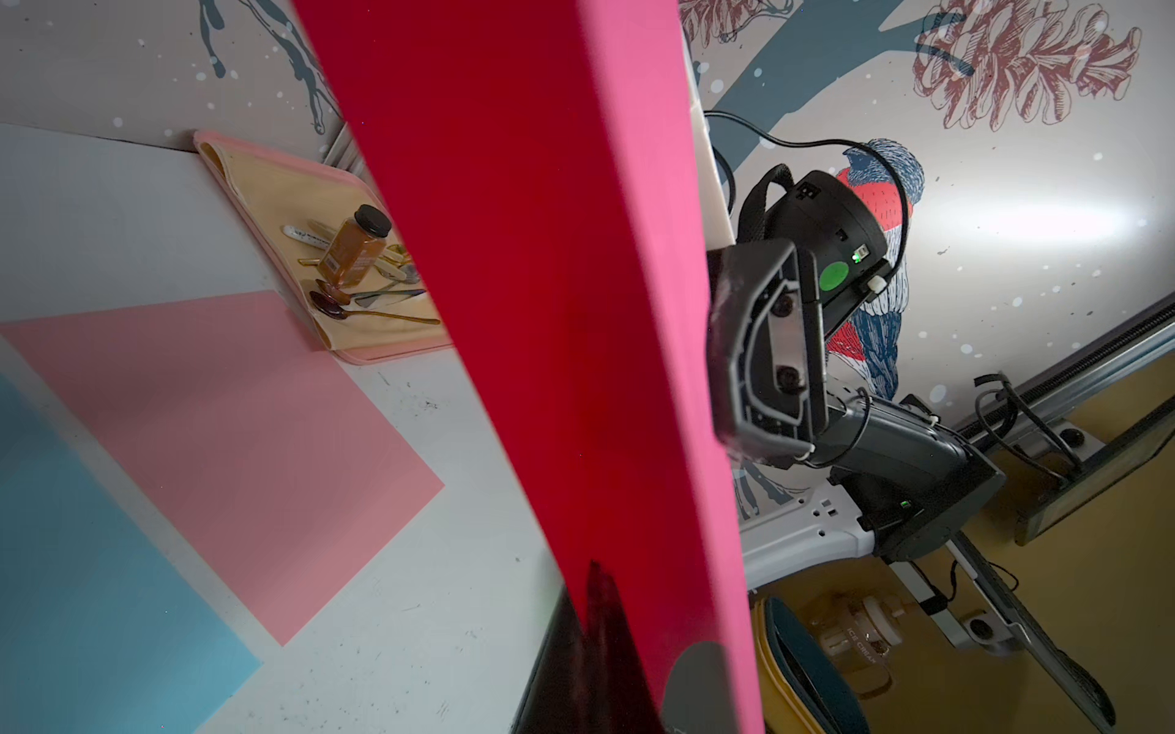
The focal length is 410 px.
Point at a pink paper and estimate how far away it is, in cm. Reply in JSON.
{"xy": [234, 419], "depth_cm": 36.8}
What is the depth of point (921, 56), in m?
0.533
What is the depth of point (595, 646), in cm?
7.2
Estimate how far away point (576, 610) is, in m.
0.080
